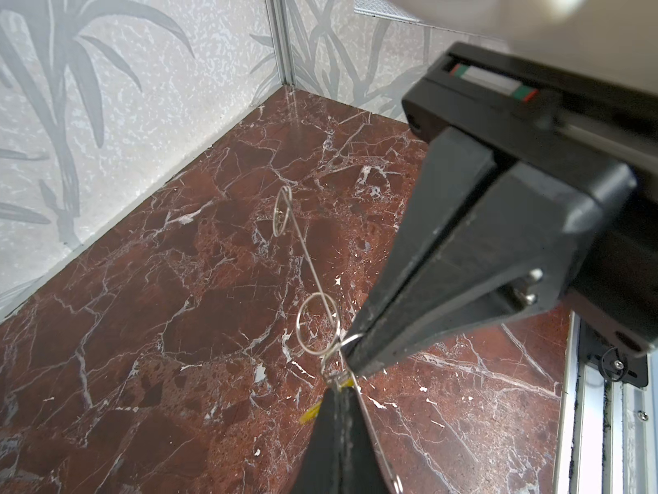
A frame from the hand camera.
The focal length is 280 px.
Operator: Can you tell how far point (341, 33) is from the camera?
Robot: The depth is 63.1 centimeters.
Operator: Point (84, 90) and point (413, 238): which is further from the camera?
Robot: Farther: point (84, 90)
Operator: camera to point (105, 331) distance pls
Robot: Estimated at 40.1 centimeters.
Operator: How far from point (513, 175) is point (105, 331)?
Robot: Estimated: 50.5 centimeters.
